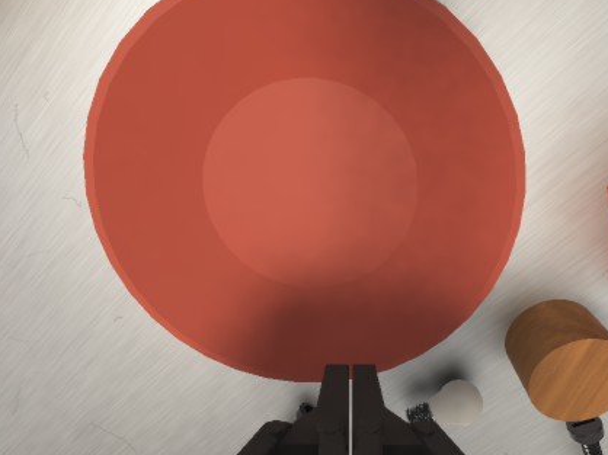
### Work out how much the end effector should move sideways and vertically to point at the plate near (304, 172). (in m) Positive means right and down.
(-0.017, -0.063)

### Should the TCP slide left or right to align with the bulb near (450, 406)?
right

### Relative to my fingertips, how far to the side is the bolt near (592, 452), in m? Positive means right.
+0.113

### How far left or right should I steer the arm to line up with the cylinder near (568, 361), in m? Count right as positive.
+0.081

### What forward advance puts the fingertips level with the cylinder near (568, 361), in m?
0.014

### If the end effector should aim straight at the surface at (73, 93), what in-plane move is needed, in m? Count right and down as positive.
(-0.096, -0.089)

### Robot self-check: advance 0.013m in gripper direction; still short of the bolt near (592, 452)?
yep

